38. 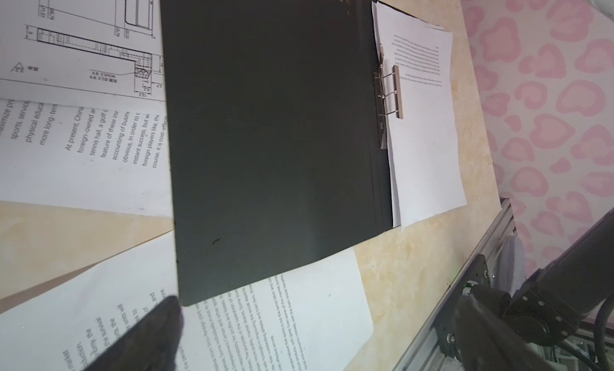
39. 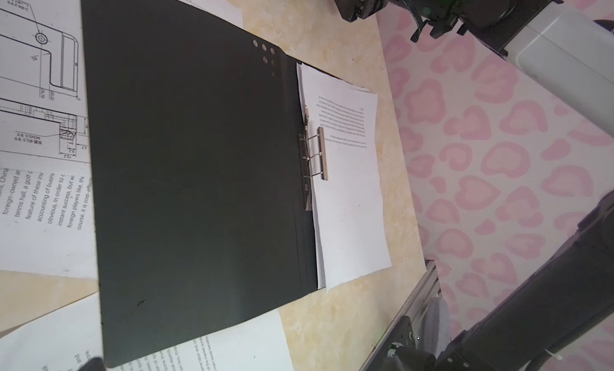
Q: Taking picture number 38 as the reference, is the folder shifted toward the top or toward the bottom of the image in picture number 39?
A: Toward the bottom
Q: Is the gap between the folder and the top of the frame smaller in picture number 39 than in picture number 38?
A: No
